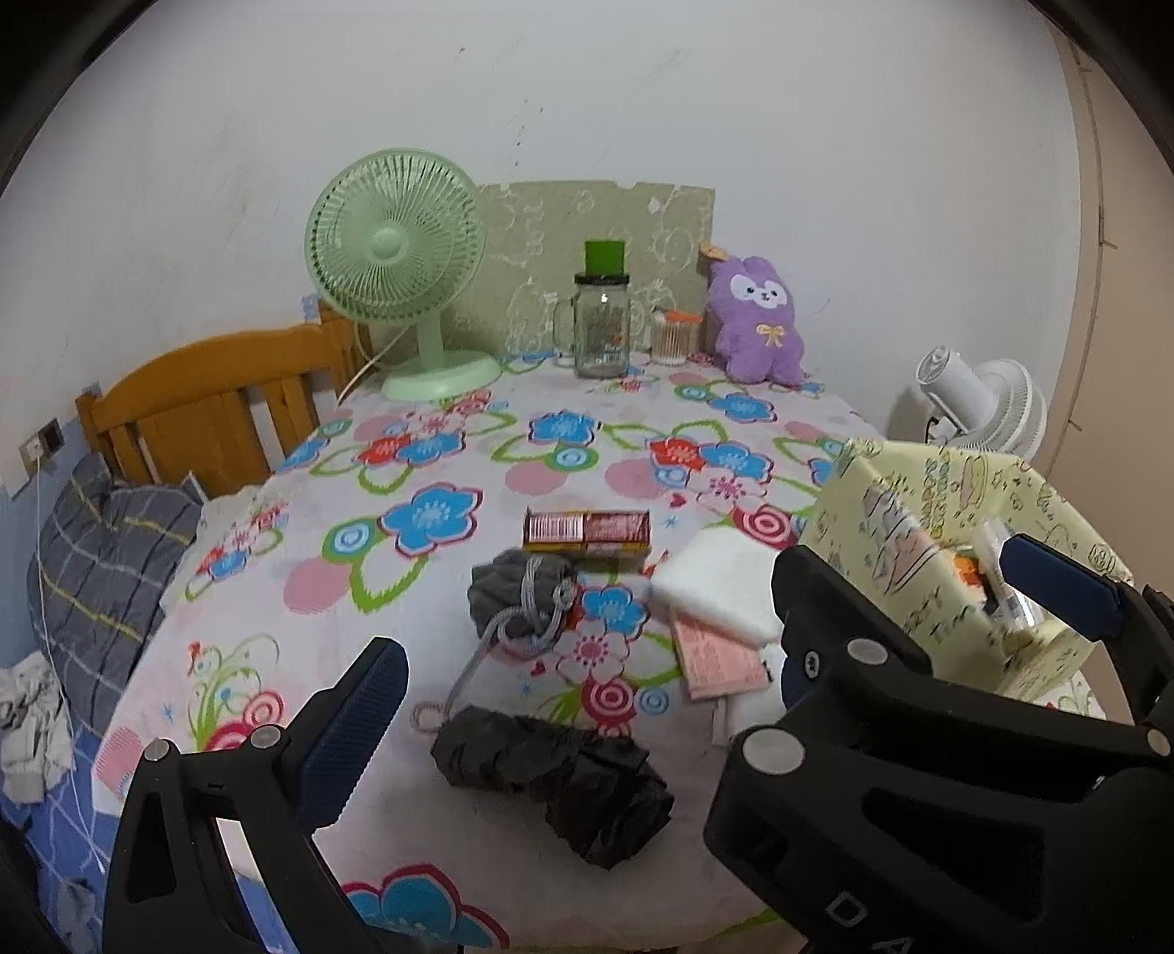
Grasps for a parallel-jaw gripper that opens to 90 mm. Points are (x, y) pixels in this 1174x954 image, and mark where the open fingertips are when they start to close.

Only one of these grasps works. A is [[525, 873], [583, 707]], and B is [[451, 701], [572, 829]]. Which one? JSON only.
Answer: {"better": "A", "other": "finger_hits_object"}

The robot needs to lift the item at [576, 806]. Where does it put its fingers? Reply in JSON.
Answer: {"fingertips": [[514, 835], [589, 724]]}

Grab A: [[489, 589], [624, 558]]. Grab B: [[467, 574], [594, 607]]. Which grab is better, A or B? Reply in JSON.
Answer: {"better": "B", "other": "too_narrow"}

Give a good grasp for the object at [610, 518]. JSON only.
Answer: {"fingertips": [[506, 546], [597, 630]]}

